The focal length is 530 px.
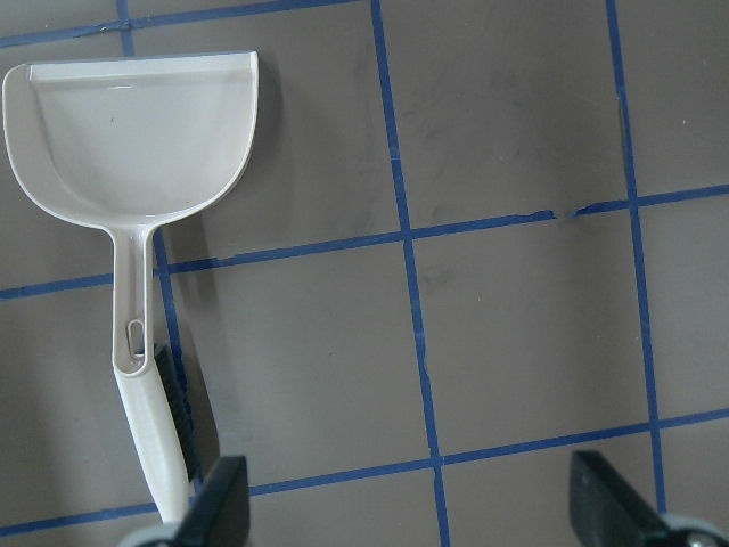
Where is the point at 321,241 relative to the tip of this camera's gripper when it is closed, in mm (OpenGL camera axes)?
(-60, 89, -368)

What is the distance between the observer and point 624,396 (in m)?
0.557

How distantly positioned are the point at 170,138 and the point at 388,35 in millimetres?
235

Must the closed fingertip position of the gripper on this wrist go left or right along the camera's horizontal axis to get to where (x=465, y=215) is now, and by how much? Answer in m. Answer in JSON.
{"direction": "right", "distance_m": 0.084}

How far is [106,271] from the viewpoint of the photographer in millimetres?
519

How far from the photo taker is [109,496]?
1.753 feet

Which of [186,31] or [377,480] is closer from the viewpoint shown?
[186,31]

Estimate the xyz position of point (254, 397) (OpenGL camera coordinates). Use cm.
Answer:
(-11.9, -12.9, -53.5)

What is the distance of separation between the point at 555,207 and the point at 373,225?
18.7cm

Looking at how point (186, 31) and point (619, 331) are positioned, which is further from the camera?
point (619, 331)

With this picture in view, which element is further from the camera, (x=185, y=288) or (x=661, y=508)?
(x=661, y=508)

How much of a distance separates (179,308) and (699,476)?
0.580 metres

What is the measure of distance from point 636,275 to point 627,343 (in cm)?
7.2

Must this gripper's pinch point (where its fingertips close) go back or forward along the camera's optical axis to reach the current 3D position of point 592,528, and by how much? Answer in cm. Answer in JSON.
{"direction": "back", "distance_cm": 3.0}

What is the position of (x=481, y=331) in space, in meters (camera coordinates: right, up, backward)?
(0.113, -0.063, -0.543)

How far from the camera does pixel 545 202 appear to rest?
1.761 ft

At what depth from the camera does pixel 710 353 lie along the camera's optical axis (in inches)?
21.99

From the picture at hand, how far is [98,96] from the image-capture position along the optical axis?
499 mm

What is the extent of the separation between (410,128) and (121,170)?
0.936ft

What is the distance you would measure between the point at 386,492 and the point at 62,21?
56.5cm

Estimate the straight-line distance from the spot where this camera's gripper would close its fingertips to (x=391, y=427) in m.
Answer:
0.399

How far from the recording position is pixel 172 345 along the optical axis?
0.527m

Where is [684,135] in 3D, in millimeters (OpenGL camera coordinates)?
(322, 139, -539)

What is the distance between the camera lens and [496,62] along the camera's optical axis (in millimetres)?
523

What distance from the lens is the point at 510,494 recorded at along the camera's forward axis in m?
0.557
